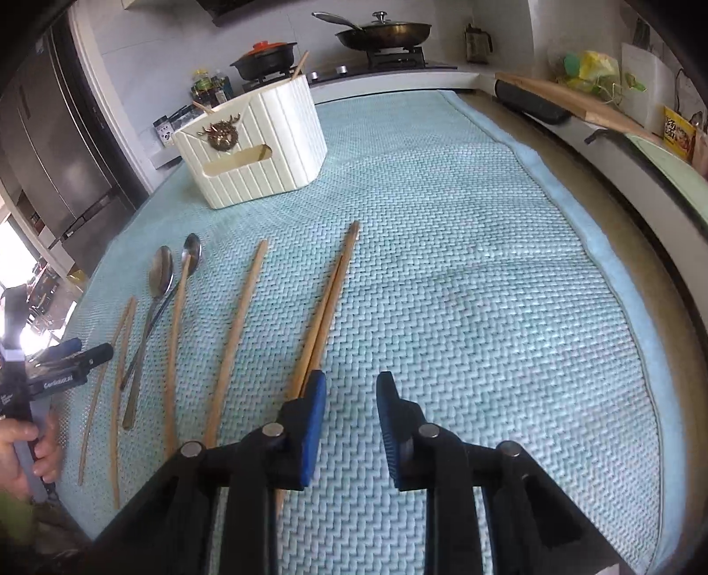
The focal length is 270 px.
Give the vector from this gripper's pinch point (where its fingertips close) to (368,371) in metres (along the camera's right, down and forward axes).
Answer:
(0.009, 0.001, 0.022)

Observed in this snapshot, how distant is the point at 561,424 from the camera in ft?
0.34

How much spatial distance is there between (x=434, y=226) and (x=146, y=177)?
3.063 ft

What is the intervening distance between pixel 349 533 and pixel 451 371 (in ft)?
0.34

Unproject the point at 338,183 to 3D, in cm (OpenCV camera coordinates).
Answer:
(-1.3, -13.8, 28.5)

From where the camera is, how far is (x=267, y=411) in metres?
0.15

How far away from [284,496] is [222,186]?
0.33 m

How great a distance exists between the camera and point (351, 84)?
51.1cm

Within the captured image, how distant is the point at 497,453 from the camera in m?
0.06

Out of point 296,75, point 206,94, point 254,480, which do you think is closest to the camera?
point 254,480

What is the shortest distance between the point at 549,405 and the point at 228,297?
0.24 meters

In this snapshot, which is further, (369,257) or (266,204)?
(266,204)

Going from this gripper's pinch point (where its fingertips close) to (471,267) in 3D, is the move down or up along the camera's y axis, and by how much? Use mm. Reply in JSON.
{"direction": "up", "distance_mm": 64}

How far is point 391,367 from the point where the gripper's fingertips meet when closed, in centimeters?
3.1

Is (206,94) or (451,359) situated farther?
(206,94)

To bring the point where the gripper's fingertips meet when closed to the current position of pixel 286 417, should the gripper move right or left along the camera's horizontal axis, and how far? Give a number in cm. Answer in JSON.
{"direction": "left", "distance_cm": 2.2}

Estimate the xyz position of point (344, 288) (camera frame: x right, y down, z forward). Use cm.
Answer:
(-0.4, -1.3, 19.3)

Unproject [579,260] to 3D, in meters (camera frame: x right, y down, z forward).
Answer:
(0.183, -0.037, 0.158)

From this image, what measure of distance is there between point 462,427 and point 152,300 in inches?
12.10

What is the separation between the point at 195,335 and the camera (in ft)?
0.63

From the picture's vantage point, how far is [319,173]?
1.014 ft

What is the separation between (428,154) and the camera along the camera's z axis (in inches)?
10.95

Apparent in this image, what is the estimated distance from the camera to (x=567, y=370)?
0.392 ft

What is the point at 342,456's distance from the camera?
0.414 ft

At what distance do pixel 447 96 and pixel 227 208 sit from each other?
1.770 ft

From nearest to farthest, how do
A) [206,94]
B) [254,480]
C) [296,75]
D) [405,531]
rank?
[254,480] < [405,531] < [296,75] < [206,94]

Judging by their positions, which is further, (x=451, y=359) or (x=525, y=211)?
(x=525, y=211)
